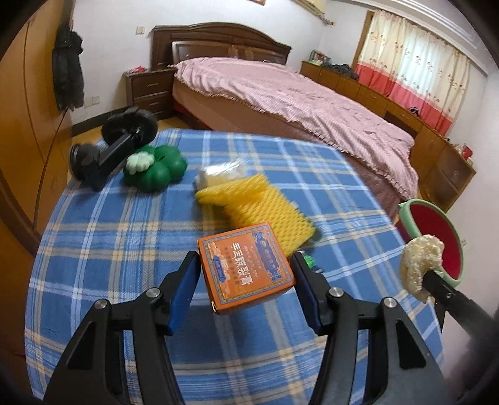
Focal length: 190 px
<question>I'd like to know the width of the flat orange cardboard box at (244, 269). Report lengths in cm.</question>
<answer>From the image, the width of the flat orange cardboard box at (244, 269) is estimated at 4.7 centimetres.</answer>
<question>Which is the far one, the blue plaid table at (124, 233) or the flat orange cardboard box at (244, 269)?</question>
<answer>In this photo, of the blue plaid table at (124, 233) and the flat orange cardboard box at (244, 269), the more distant one is the blue plaid table.</answer>
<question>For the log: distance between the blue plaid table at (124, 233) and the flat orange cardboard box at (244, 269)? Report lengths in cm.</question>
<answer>The vector from the blue plaid table at (124, 233) to the flat orange cardboard box at (244, 269) has a length of 16.3 centimetres.</answer>
